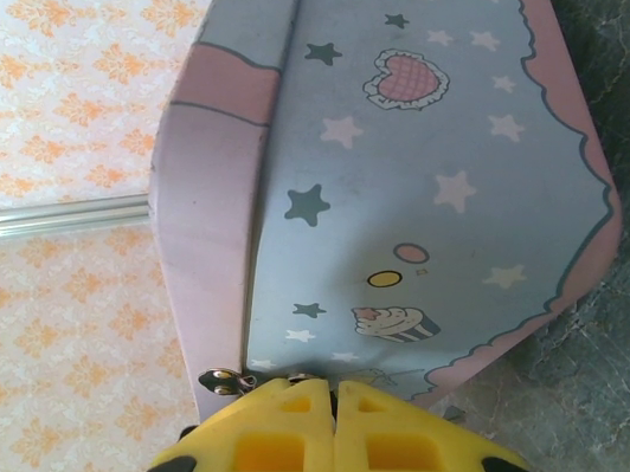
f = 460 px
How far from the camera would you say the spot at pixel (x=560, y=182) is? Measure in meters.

It's about 0.070 meters away.

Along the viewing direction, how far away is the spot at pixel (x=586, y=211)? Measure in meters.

Maybe 0.069 meters.

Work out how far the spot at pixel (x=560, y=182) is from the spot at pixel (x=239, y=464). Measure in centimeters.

Approximately 6.6 centimeters.

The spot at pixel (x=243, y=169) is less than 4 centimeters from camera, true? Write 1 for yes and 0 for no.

0

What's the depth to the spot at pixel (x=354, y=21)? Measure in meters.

About 0.084 meters from the camera.

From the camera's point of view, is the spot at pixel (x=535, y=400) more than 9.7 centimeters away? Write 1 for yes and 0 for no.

1

